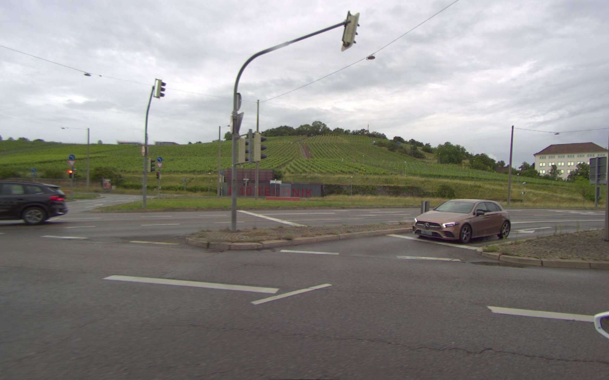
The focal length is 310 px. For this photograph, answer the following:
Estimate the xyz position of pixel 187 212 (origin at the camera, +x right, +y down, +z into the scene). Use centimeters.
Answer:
(-682, 108, 1784)

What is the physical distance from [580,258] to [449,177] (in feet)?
240

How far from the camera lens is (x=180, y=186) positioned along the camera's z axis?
63.5 m

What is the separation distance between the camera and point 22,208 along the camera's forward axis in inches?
461

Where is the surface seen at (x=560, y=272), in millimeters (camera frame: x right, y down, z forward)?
(5347, 1629, 6575)

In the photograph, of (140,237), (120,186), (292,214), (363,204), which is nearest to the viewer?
(140,237)

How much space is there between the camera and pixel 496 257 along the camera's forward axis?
7.84 metres

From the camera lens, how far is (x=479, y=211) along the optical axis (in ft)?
35.8

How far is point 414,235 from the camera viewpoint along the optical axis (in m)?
11.2

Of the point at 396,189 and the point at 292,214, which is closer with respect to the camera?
the point at 292,214

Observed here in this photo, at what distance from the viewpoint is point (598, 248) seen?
863 centimetres

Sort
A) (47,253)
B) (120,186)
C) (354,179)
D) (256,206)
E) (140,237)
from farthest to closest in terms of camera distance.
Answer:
(354,179)
(120,186)
(256,206)
(140,237)
(47,253)

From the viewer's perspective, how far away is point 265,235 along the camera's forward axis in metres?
9.40

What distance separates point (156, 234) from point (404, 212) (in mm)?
16028

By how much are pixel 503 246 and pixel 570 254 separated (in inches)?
58.6

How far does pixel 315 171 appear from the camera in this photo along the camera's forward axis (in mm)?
69677

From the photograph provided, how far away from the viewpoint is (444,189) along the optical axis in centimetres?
6250

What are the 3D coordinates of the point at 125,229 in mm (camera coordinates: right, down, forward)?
(-6317, 1229, 10874)

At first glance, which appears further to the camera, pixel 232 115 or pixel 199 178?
pixel 199 178

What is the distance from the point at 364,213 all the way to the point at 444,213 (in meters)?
9.02

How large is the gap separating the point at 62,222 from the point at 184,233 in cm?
643

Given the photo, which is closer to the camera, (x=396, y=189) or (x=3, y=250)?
(x=3, y=250)

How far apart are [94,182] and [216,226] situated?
67732mm
